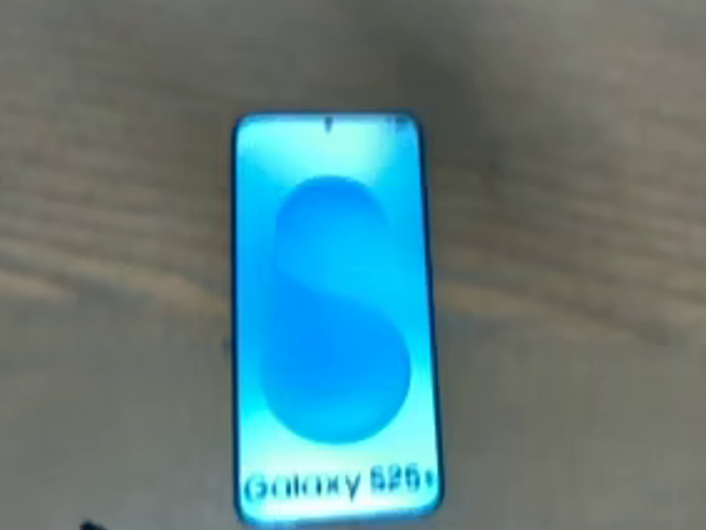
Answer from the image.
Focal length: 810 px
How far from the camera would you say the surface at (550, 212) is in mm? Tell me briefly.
Maybe 332 mm.
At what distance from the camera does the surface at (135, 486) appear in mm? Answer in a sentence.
It's roughly 300 mm from the lens.
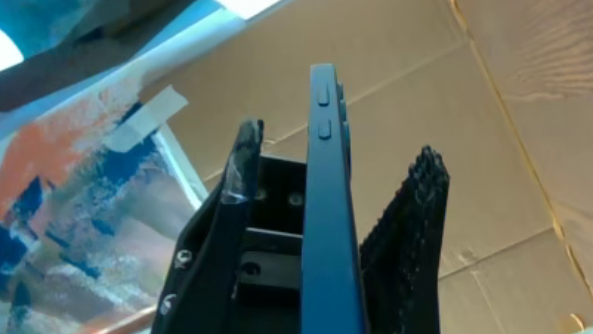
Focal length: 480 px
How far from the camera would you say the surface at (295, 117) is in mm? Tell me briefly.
Maybe 957 mm.
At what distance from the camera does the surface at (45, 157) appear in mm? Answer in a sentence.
It's roughly 1065 mm from the lens.
